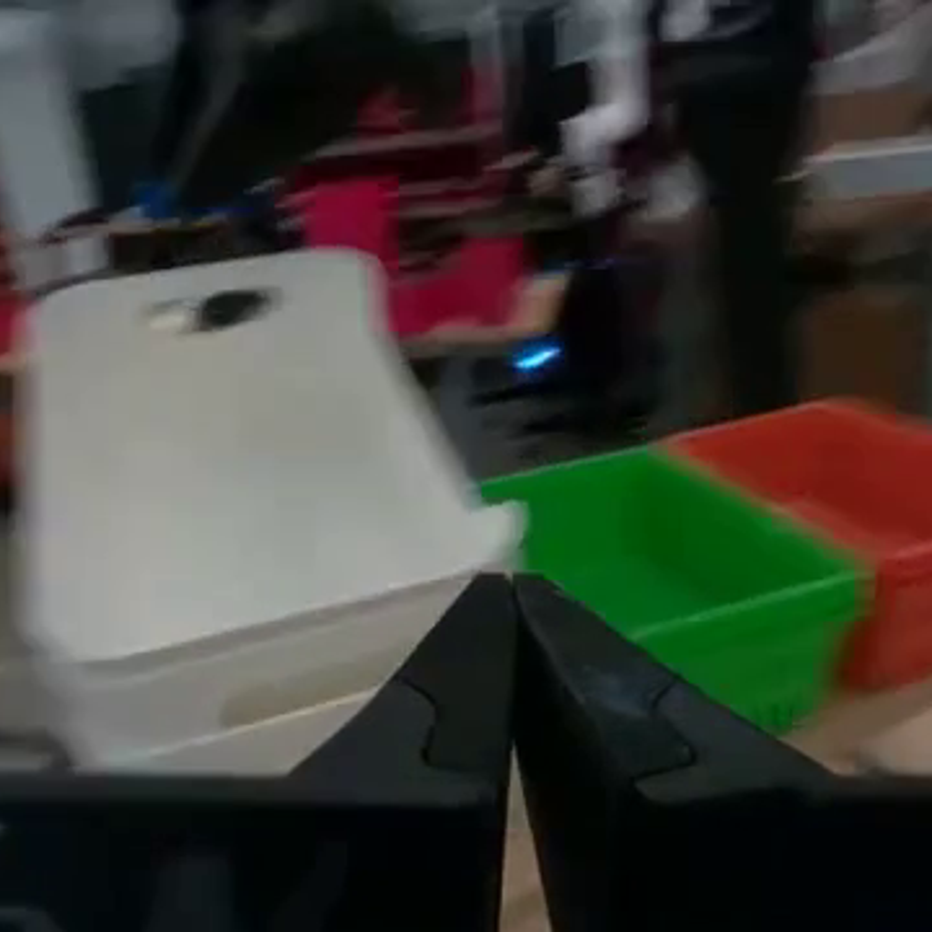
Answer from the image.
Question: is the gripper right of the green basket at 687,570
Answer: no

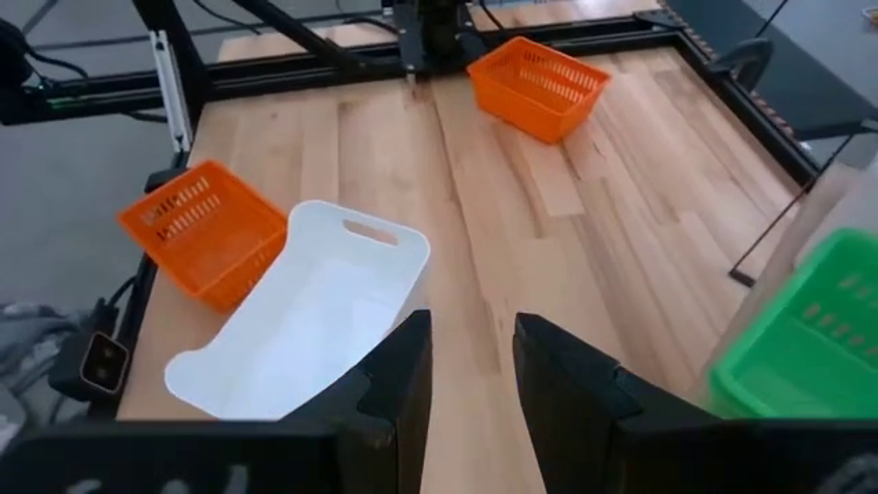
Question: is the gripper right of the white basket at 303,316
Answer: yes

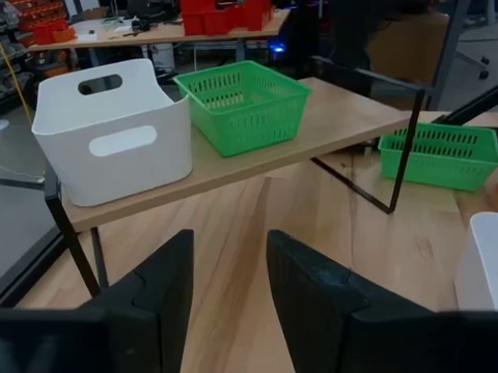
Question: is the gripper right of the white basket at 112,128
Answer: yes

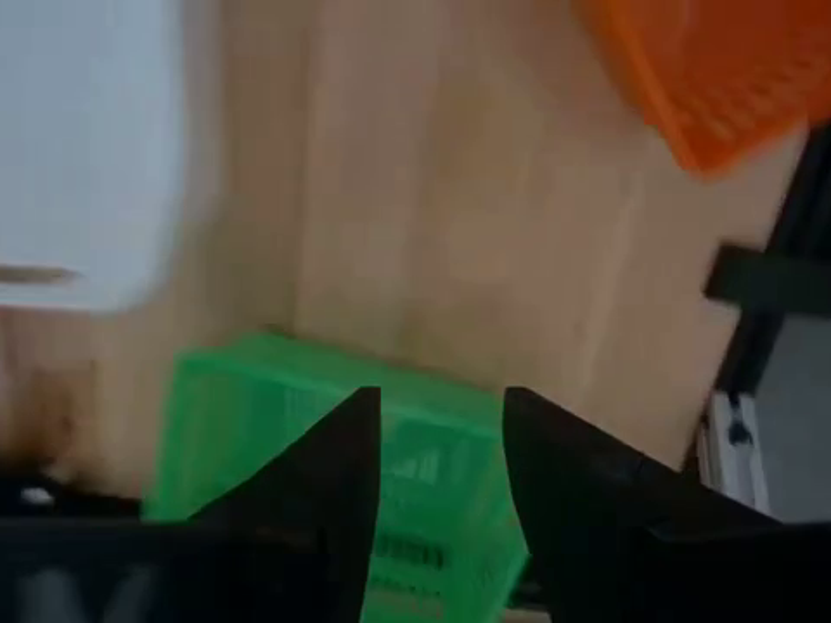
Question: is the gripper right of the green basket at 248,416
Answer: yes

